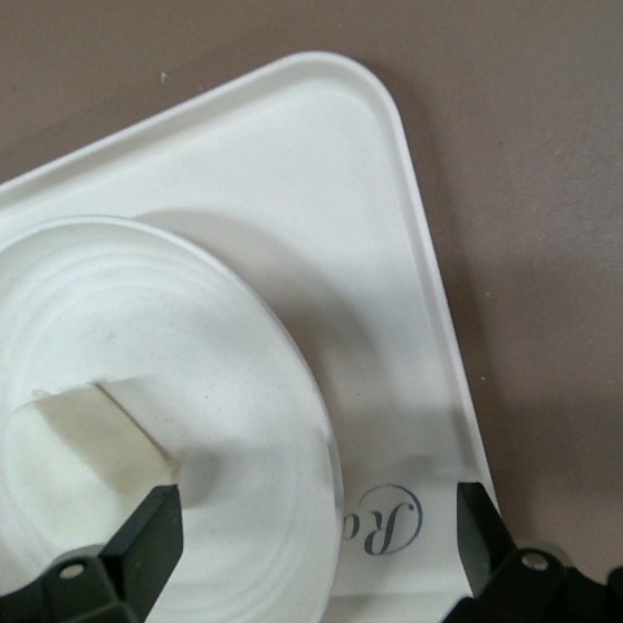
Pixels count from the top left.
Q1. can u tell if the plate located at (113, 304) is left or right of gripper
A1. left

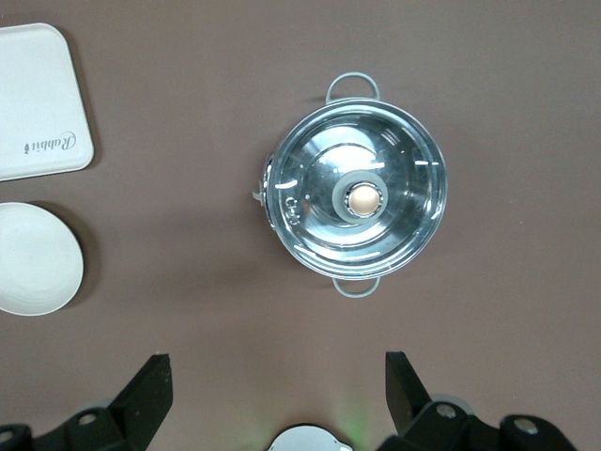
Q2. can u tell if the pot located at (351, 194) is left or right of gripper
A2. right

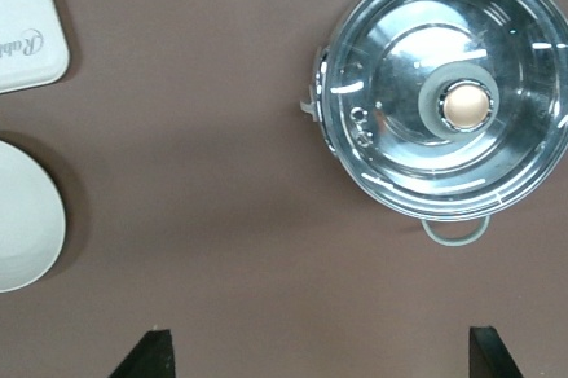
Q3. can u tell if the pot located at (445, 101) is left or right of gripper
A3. right

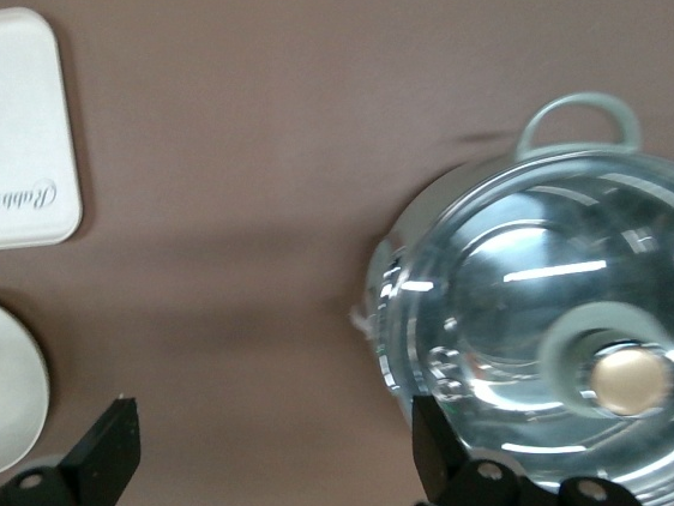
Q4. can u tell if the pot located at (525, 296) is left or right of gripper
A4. right

